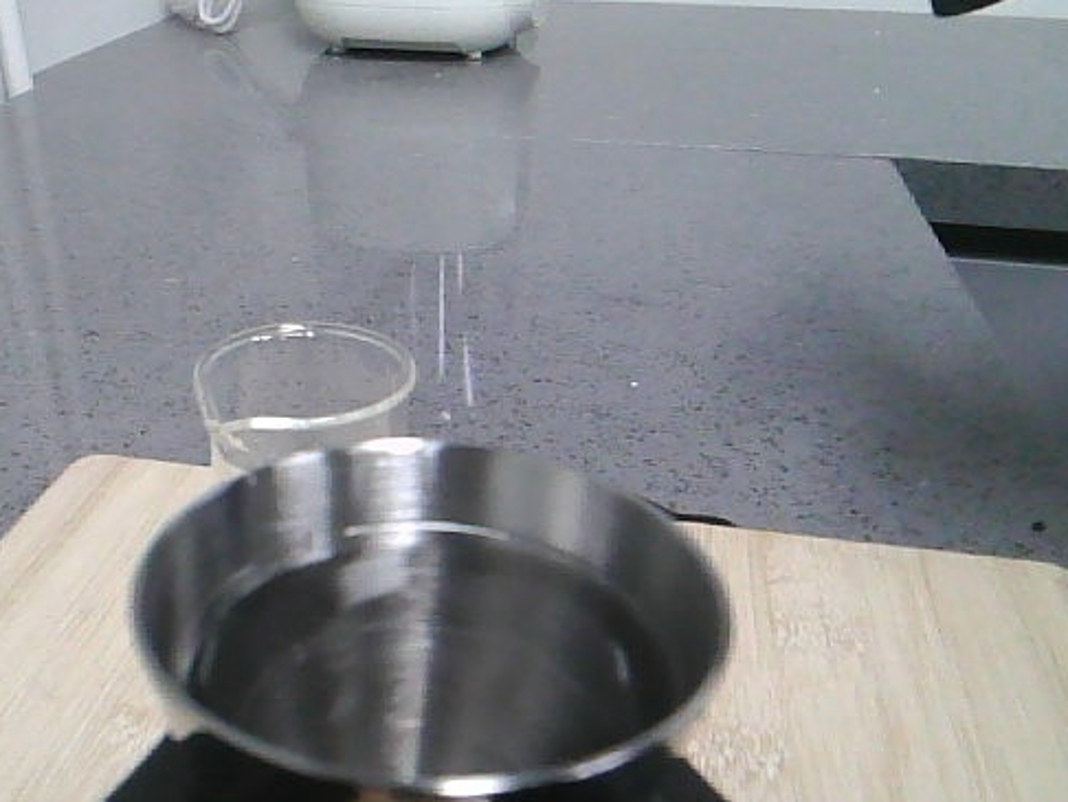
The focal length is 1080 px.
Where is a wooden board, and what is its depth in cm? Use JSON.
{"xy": [910, 723], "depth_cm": 23.4}
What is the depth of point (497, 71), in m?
0.901
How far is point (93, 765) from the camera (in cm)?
22.1
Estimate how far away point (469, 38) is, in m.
0.913
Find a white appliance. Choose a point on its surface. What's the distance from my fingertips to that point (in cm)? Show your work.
Where the fingertips would meet: pixel (412, 752), depth ≈ 11.6 cm
White appliance: pixel (418, 5), depth ≈ 89.5 cm
Forward = object depth − fingertip depth = 89.5 − 11.6 = 77.9 cm
Right of the fingertips ≈ 0.2 cm
Down from the fingertips ≈ -39.4 cm
Total distance = √(forward² + right² + down²) = √(77.9² + 0.2² + (-39.4)²) = 87.3 cm
